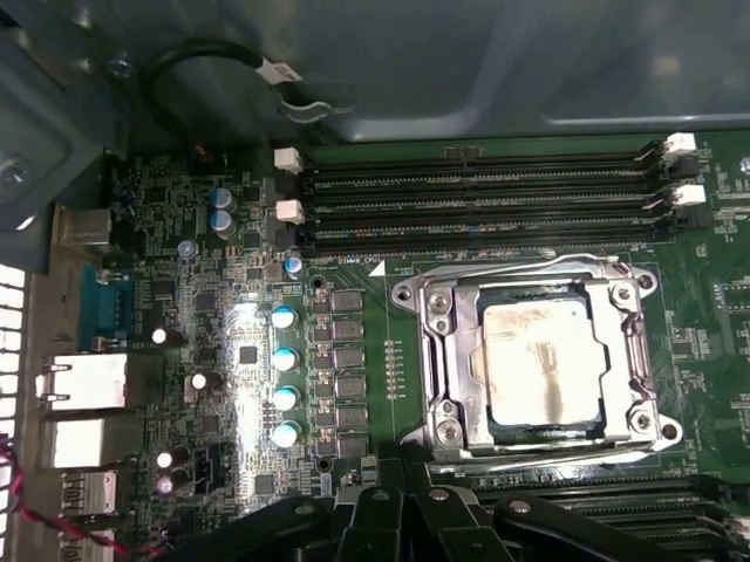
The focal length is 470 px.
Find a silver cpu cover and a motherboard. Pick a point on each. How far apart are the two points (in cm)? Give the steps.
Silver cpu cover: at (537, 371), depth ≈ 16.5 cm
Motherboard: at (336, 305), depth ≈ 17.1 cm
Difference across the image ≈ 7.5 cm
Depth difference = 17.1 - 16.5 = 0.6 cm
Straight-line distance = sqrt(difference across the image^2 + depth difference^2) = sqrt(7.5^2 + 0.6^2) = 7.5 cm
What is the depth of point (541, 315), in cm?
16.9
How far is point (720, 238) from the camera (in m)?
0.183
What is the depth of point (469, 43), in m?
0.139
